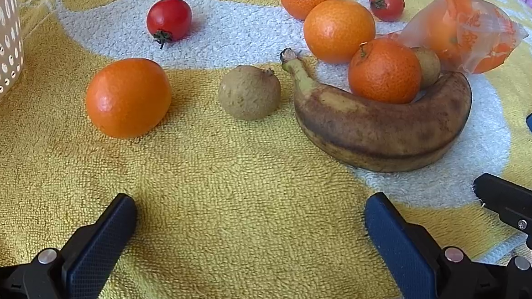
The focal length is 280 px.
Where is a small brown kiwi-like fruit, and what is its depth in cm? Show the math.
Position in the image: (250, 91)
Opposite edges: (219, 88), (280, 98)
Size in the image = √((280 - 219)² + (98 - 88)²) = 62 px
Actual size ≈ 2.8 cm
Depth = focal length × actual size / size in the image = 280 × 2.8 / 62 = 12.6 cm
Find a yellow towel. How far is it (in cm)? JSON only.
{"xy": [250, 252], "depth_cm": 9.9}
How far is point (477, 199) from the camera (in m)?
0.10
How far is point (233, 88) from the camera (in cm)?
12.2
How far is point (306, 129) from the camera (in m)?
0.12
